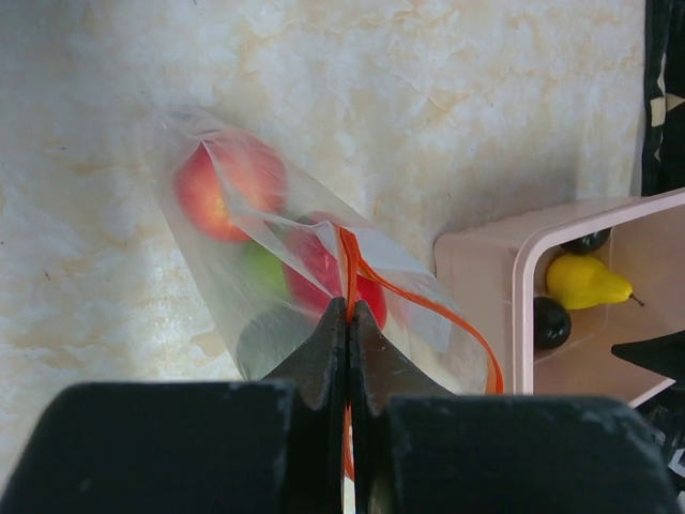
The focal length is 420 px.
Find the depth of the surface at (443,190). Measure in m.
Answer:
0.447m
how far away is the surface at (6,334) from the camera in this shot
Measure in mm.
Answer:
296mm
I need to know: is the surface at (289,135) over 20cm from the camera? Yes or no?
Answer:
Yes
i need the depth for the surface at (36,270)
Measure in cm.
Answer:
29.7cm
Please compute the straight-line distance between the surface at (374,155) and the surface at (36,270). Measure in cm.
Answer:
29.0cm
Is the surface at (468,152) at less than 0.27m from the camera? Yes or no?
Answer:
No
